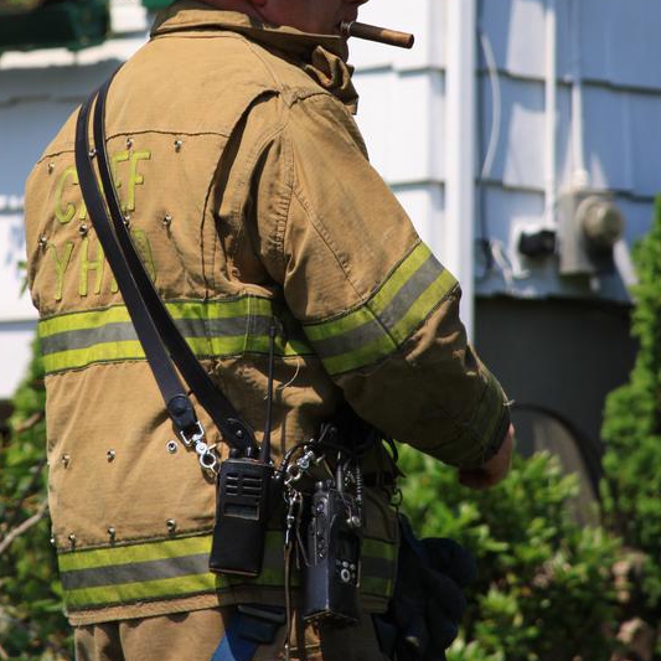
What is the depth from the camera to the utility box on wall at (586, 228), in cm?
1522.7
